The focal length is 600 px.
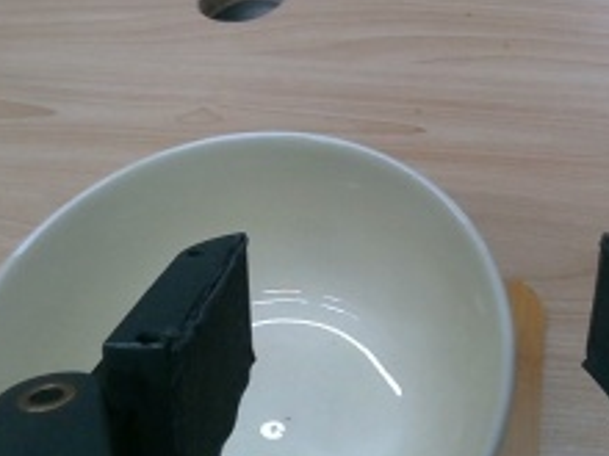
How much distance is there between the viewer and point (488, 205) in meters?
0.23

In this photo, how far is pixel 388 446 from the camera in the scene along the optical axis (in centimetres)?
16.6

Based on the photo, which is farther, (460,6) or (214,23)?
(214,23)

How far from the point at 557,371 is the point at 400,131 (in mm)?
123

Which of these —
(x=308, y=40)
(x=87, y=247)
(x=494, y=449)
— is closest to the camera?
(x=494, y=449)

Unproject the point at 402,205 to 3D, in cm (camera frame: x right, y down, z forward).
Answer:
(2.6, -0.6, 15.4)

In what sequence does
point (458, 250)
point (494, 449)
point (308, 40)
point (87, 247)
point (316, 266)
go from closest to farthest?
point (494, 449), point (458, 250), point (87, 247), point (316, 266), point (308, 40)

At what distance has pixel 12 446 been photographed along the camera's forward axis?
0.207ft

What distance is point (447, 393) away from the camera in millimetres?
146

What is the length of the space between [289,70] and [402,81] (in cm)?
5.6

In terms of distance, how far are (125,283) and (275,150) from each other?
0.06m

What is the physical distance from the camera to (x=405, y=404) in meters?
0.17

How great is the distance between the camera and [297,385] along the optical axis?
18.2cm

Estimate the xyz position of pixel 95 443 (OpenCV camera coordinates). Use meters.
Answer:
(-0.021, 0.022, 0.063)

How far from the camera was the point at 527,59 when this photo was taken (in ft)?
0.90

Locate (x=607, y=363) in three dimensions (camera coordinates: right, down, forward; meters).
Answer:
(0.047, 0.021, 0.089)

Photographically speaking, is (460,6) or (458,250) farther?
(460,6)

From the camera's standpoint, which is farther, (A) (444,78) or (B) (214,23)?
(B) (214,23)

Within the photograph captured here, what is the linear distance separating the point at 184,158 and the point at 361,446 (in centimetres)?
9.5

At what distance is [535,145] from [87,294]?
0.18 meters

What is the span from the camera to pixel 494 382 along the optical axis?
116mm

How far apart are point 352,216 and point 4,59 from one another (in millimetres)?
253

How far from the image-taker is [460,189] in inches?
9.17
